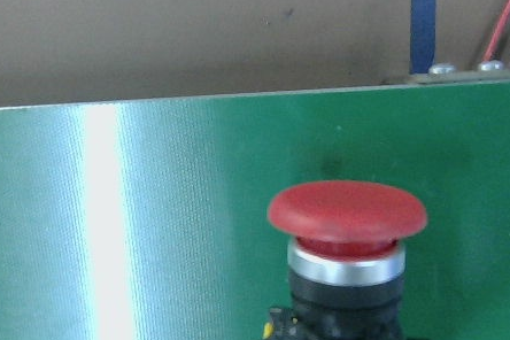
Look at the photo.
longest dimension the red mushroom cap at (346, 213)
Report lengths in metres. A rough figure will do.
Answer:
0.04 m.
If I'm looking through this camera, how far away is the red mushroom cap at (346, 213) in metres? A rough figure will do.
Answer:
0.13 m.
